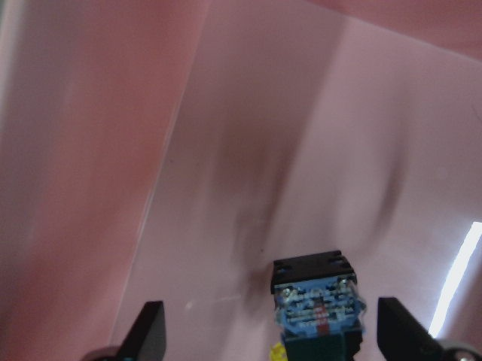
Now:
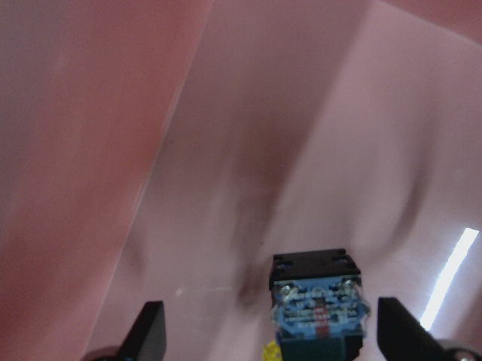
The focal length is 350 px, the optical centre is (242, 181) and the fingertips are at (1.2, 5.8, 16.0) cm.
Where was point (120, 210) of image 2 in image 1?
[127, 227]
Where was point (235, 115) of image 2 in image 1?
[229, 131]
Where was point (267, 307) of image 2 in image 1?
[271, 311]
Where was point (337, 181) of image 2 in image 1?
[327, 187]
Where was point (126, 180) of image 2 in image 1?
[132, 200]
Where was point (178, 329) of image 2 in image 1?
[190, 340]
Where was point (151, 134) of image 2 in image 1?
[153, 152]
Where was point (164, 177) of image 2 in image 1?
[167, 194]
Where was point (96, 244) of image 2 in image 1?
[107, 259]
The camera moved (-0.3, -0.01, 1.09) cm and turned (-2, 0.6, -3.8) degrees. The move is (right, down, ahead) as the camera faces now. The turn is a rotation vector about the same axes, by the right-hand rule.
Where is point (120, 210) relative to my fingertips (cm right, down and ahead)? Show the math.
Match in image 1: (127, 227)
Lens distortion: small
Corrected for the turn = (127, 227) rotated by (2, -0.6, 3.8) degrees = (121, 207)
Parallax in y = 207 - 210 = -3 px, too small to triangulate
Estimated depth ~ 15.1 cm
Right of the camera = (x - centre x) * depth / focal length = (120 - 242) * 15.1 / 350 = -5.3 cm
Down from the camera = (y - centre y) * depth / focal length = (210 - 181) * 15.1 / 350 = 1.3 cm
Offset = (right, down, depth) - fingertips = (-5.3, 1.3, 15.1) - (1.2, 5.8, 16.0) = (-6.5, -4.5, -0.9) cm
If I closed now, would that point be between the fingertips? no
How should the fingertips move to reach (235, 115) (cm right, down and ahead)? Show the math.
Match in image 1: (229, 131)
Lens distortion: small
Corrected for the turn = (229, 131) rotated by (2, -0.6, 3.8) degrees = (229, 118)
Parallax in x = 229 - 235 = -6 px, too small to triangulate
Estimated depth ~ 14.8 cm
Right of the camera = (x - centre x) * depth / focal length = (235 - 242) * 14.8 / 350 = -0.3 cm
Down from the camera = (y - centre y) * depth / focal length = (115 - 181) * 14.8 / 350 = -2.8 cm
Offset = (right, down, depth) - fingertips = (-0.3, -2.8, 14.8) - (1.2, 5.8, 16.0) = (-1.5, -8.6, -1.2) cm
If I closed now, would that point be between the fingertips? no
